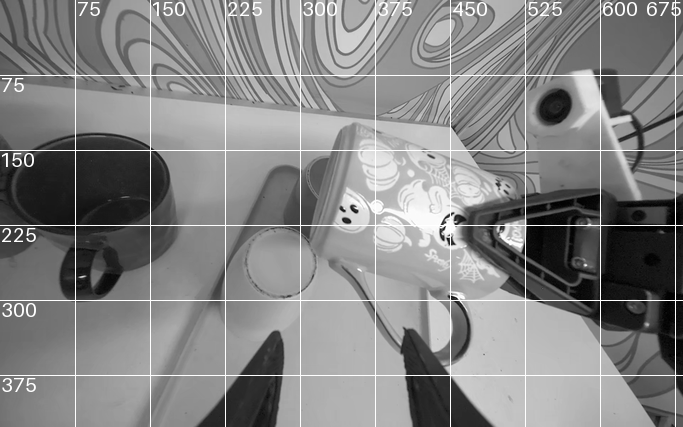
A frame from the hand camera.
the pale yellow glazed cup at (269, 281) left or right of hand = Left.
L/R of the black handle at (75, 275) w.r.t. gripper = Left.
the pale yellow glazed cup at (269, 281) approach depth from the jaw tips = 0.07 meters.
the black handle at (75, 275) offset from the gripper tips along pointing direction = 0.06 meters.
